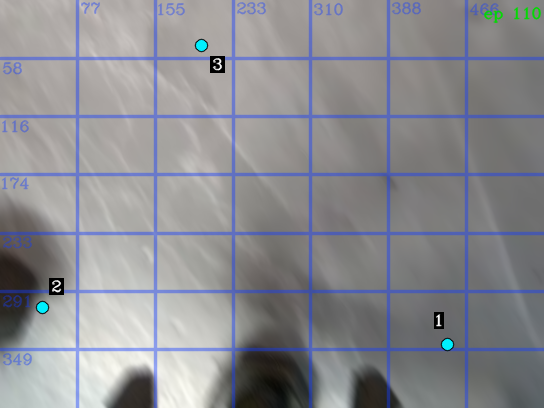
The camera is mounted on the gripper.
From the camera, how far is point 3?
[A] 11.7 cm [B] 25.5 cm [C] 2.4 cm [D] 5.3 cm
A
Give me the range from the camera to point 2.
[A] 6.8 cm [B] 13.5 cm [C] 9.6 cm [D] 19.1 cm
B
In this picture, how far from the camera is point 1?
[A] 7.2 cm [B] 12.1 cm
B
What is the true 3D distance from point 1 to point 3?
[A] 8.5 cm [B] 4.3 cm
A
